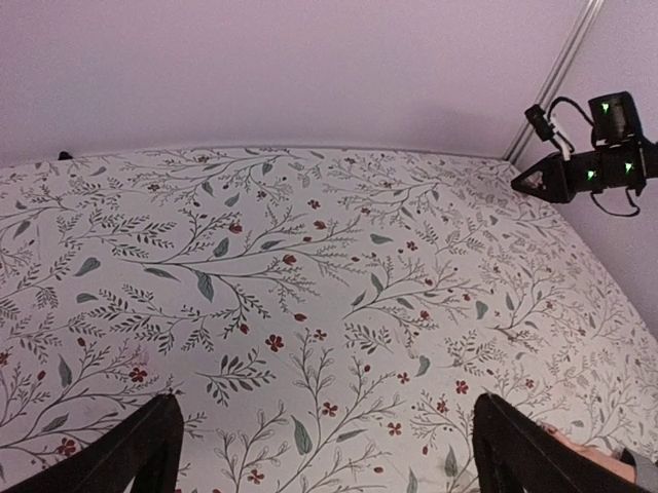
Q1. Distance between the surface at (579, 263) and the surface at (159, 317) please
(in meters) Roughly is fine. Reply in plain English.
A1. The straight-line distance between the surface at (579, 263) and the surface at (159, 317) is 0.71 m.

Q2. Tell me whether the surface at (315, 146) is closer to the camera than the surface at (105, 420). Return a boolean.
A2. False

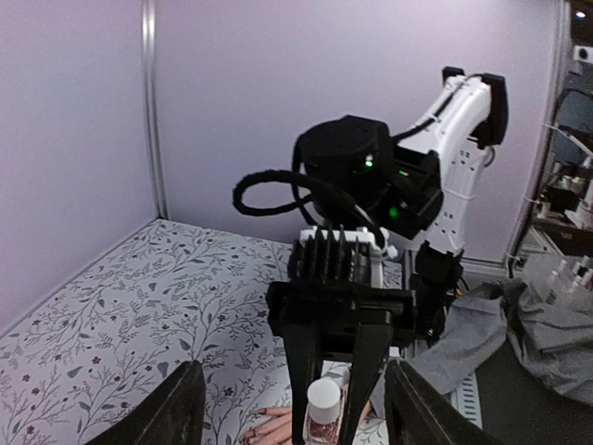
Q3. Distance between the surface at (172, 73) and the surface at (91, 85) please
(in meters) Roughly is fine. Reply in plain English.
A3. The straight-line distance between the surface at (172, 73) and the surface at (91, 85) is 0.23 m.

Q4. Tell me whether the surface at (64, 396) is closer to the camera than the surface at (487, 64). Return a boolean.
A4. True

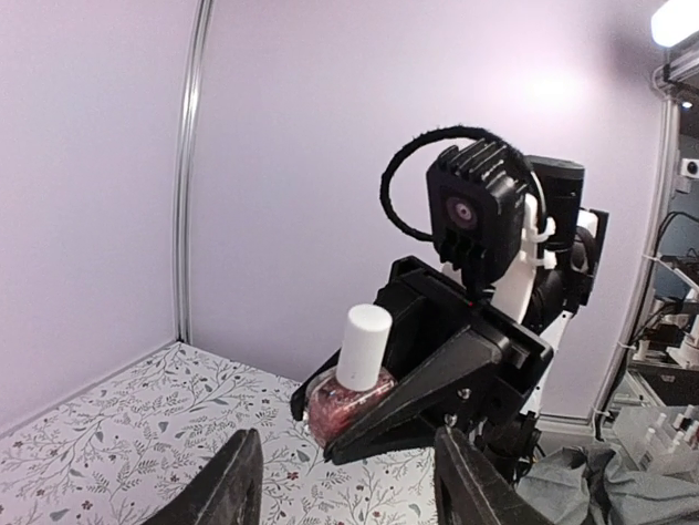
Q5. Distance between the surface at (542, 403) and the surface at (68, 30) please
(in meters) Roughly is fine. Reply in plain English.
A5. The straight-line distance between the surface at (542, 403) and the surface at (68, 30) is 1.18 m.

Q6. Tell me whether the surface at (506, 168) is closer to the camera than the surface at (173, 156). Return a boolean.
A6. True

